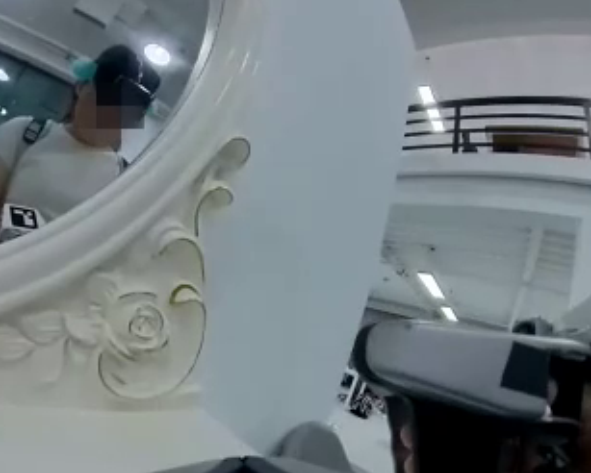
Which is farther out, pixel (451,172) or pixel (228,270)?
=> I think pixel (451,172).
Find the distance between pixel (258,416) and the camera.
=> Approximately 430 millimetres.
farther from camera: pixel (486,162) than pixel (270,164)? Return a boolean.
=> True
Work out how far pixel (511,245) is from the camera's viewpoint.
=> About 2962 millimetres from the camera.
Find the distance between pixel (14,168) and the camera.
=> Roughly 188 millimetres from the viewpoint.
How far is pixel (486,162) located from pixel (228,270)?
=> Close to 2965 millimetres.
